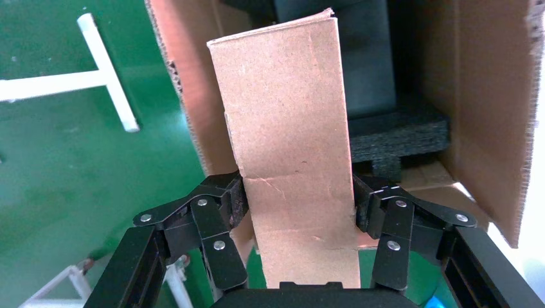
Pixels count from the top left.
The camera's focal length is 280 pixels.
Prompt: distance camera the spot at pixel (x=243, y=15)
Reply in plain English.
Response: The z-distance from the camera to the spot at pixel (x=243, y=15) is 0.447 meters.

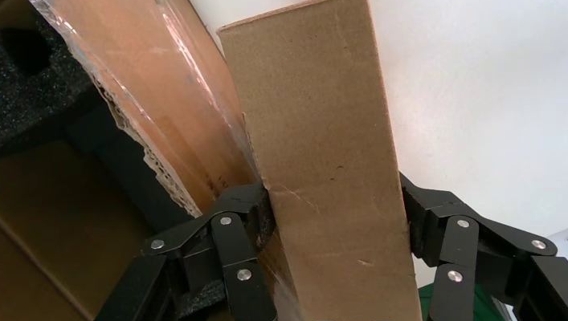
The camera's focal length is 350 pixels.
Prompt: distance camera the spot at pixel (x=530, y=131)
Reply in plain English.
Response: The z-distance from the camera to the spot at pixel (x=530, y=131) is 0.368 meters.

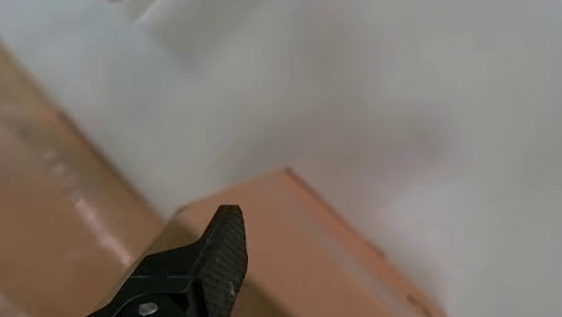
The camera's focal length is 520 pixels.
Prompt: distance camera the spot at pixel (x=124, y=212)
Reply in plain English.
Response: The z-distance from the camera to the spot at pixel (x=124, y=212) is 0.384 meters.

